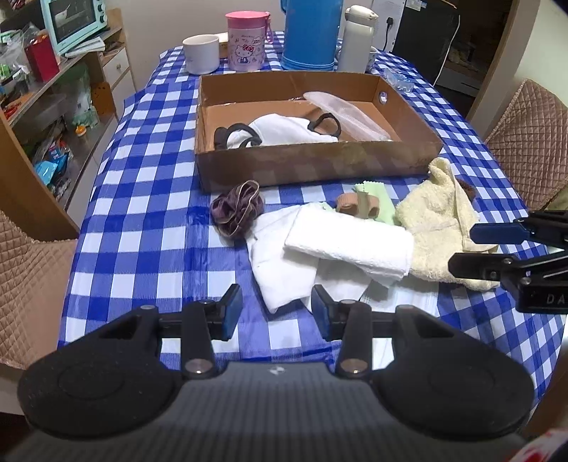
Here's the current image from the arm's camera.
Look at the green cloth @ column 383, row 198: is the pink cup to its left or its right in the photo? left
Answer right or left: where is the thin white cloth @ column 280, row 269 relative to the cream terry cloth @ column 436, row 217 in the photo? left
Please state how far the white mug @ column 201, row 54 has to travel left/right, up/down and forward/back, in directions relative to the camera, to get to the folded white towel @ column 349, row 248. 22.8 centimetres to the right / 39.0 centimetres down / 23.9 centimetres back
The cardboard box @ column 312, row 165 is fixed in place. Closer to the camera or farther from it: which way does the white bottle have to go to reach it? closer
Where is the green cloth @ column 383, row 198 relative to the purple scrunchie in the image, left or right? right
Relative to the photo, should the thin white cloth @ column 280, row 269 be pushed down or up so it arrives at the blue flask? up
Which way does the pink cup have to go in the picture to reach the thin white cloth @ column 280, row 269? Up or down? down
